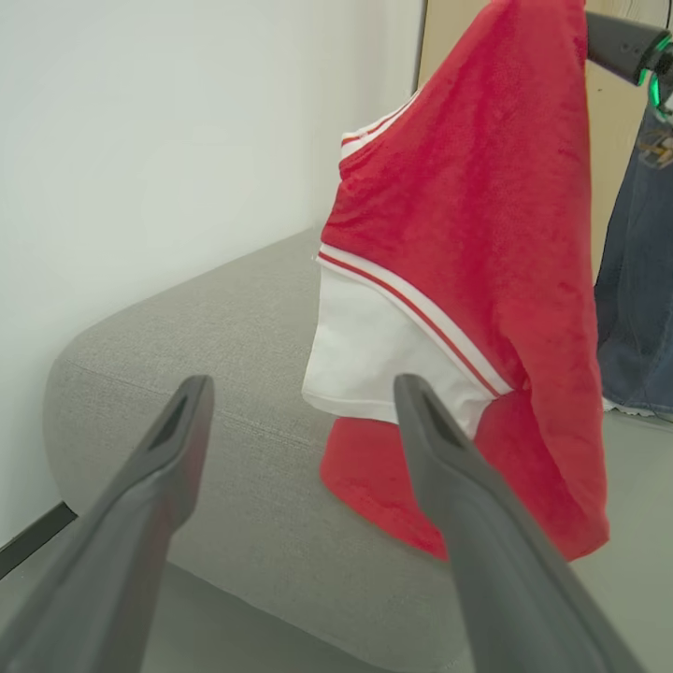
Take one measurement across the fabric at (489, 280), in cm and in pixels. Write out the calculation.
Actual span ≈ 16.1 cm
Edge pixels: (322, 288), (590, 276)
Span in pixels = √((590 - 322)² + (288 - 276)²) = 268 px
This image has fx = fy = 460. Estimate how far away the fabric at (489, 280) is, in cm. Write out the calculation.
Depth = focal length · actual span / span in pixels = 460 · 16.1 / 268 = 27.6 cm
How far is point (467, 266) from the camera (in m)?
0.276
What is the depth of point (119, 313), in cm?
63.5
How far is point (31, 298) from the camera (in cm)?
57.0
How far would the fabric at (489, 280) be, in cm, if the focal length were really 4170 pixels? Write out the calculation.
Depth = focal length · actual span / span in pixels = 4170 · 16.1 / 268 = 250.5 cm
